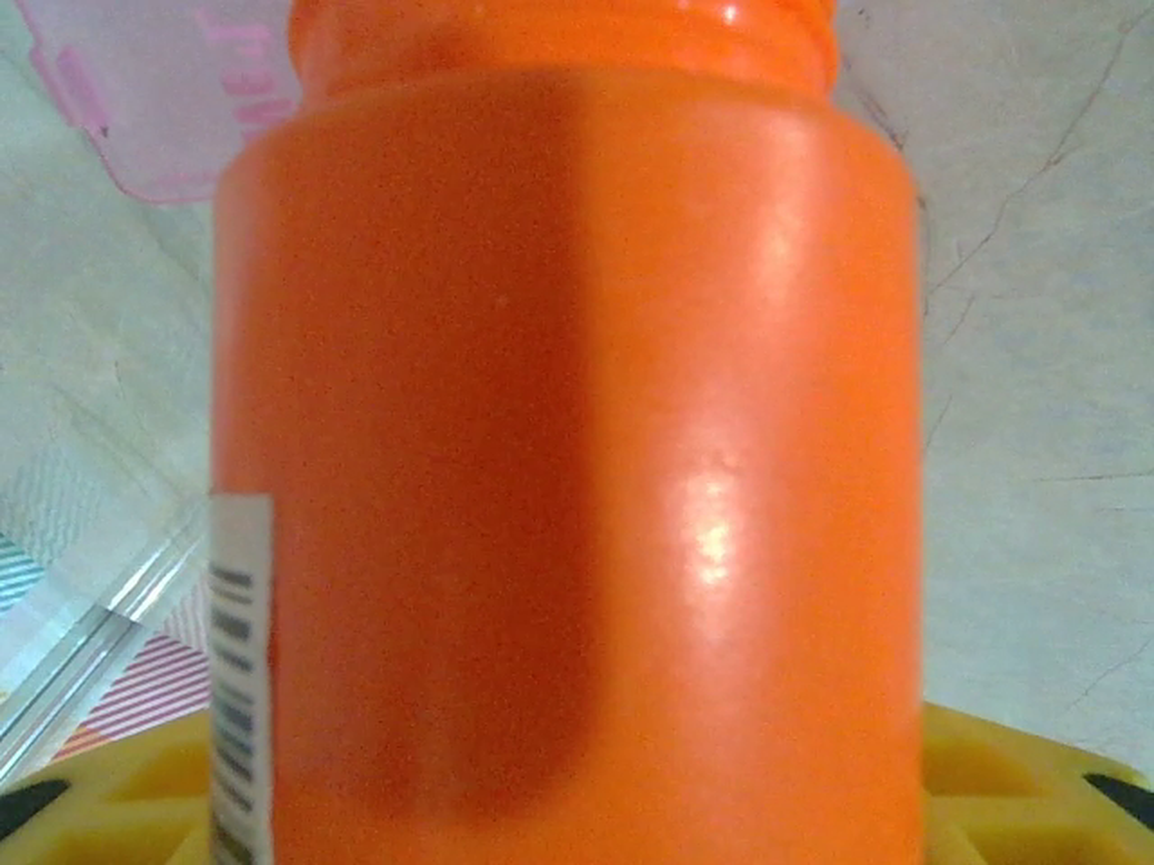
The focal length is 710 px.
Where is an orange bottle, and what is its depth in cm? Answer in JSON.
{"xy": [567, 418], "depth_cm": 4.4}
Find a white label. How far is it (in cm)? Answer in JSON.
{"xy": [242, 518], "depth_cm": 5.2}
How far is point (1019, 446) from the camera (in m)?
0.112
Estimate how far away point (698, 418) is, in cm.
4.5
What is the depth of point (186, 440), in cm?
24.1
